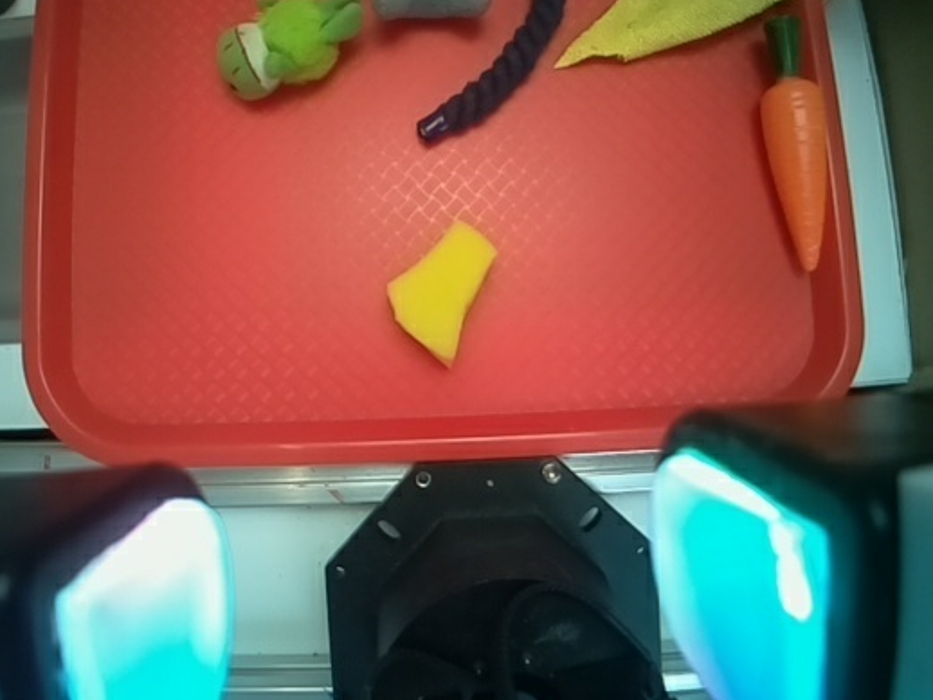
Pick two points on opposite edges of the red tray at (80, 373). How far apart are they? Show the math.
Real size ≈ 40.5 cm
Edge pixels: (28, 178), (842, 149)
Apparent size = √((842 − 28)² + (178 − 149)²) = 815 px
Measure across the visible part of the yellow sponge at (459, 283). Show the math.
Real size ≈ 5.4 cm
Edge pixels: (409, 335), (495, 248)
Apparent size = √((495 − 409)² + (335 − 248)²) = 122 px
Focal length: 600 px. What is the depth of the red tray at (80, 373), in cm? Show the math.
Distance from the camera = focal length × real size ÷ apparent size = 600 × 40.5 ÷ 815 = 29.8 cm
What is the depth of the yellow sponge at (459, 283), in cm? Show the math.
Distance from the camera = focal length × real size ÷ apparent size = 600 × 5.4 ÷ 122 = 26.6 cm
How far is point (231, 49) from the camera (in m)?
0.269
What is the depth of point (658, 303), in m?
0.293
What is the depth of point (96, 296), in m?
0.289
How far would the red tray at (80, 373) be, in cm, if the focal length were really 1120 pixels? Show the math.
Distance from the camera = focal length × real size ÷ apparent size = 1120 × 40.5 ÷ 815 = 55.7 cm
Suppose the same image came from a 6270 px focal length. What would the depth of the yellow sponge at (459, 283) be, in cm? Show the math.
Distance from the camera = focal length × real size ÷ apparent size = 6270 × 5.4 ÷ 122 = 277.5 cm
